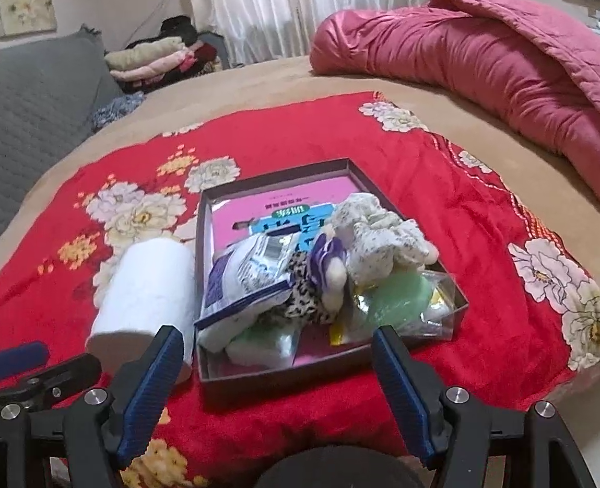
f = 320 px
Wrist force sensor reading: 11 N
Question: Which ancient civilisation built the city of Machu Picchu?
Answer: Machu Picchu was built by the Inca.

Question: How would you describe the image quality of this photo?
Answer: Slightly soft and grainy

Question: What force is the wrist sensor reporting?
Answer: The wrist sensor is reporting 11 N.

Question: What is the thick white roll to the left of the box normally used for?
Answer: It is normally used for wiping and drying things.

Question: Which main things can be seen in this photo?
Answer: A box of small items, a white roll, a red floral cloth, a pink quilt, folded fabrics and gripper jaws

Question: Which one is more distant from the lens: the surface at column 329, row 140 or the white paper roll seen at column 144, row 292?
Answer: The surface at column 329, row 140

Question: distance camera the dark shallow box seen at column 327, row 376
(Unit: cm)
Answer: 24.0 centimetres

